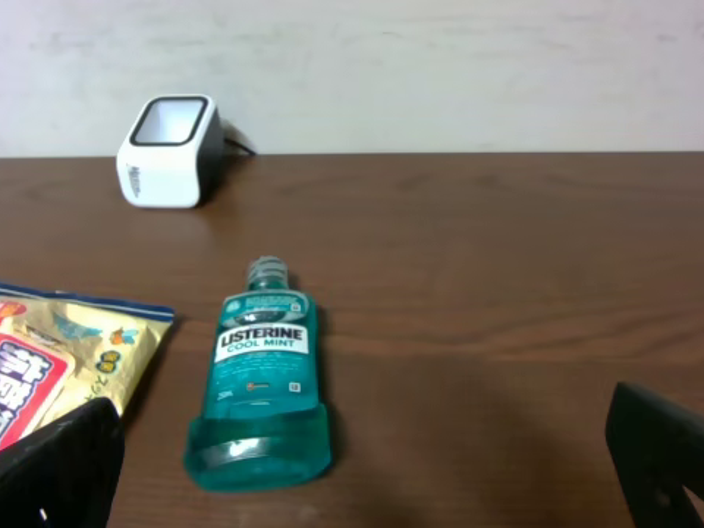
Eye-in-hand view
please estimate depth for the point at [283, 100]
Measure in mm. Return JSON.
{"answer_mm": 581}
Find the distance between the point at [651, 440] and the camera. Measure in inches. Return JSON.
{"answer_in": 3.1}
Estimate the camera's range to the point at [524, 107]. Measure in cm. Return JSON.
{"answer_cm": 56.3}
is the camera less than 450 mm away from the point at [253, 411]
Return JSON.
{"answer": true}
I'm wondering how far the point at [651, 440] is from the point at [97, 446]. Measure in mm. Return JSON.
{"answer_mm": 95}
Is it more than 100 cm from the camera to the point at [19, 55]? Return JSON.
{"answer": false}
